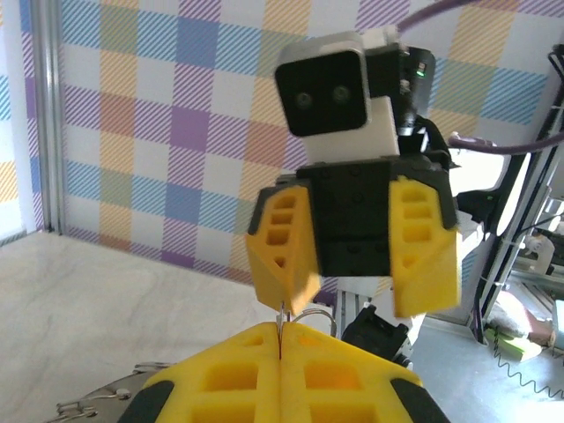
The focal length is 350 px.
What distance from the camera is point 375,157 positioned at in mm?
187

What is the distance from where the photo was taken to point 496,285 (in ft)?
2.303

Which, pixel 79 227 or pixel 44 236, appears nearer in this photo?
pixel 44 236

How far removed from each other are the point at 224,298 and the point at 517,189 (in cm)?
53.2

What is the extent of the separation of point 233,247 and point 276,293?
2.314 feet

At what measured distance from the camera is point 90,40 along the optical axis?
0.748 meters

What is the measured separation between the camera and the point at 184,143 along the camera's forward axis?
779 mm

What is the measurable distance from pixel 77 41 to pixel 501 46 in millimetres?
856

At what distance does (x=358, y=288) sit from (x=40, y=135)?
0.825 metres

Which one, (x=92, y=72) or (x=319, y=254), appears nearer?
(x=319, y=254)

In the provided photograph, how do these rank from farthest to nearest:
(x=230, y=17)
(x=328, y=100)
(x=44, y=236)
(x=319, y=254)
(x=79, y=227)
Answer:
(x=79, y=227) → (x=44, y=236) → (x=230, y=17) → (x=319, y=254) → (x=328, y=100)

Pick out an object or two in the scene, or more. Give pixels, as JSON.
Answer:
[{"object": "keyring", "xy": [309, 313]}]

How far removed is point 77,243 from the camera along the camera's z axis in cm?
79.8

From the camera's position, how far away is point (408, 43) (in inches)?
25.14

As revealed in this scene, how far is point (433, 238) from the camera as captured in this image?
13.0 cm

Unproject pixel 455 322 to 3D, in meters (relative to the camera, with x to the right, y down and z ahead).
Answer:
(0.389, 0.241, 0.749)

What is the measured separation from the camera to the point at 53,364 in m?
0.479

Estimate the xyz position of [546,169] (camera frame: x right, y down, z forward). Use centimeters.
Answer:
(49.0, -7.8, 62.2)
